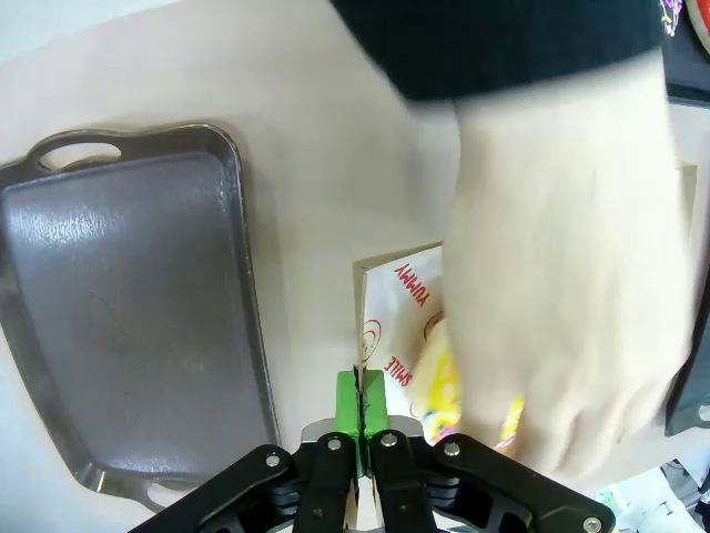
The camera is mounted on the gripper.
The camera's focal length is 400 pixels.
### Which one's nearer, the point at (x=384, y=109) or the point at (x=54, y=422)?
point at (x=384, y=109)

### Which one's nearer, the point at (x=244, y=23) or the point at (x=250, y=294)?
point at (x=244, y=23)

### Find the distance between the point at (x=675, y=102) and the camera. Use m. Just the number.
0.275

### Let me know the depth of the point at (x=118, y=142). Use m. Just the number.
0.258

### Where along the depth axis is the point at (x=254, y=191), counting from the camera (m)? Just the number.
0.293

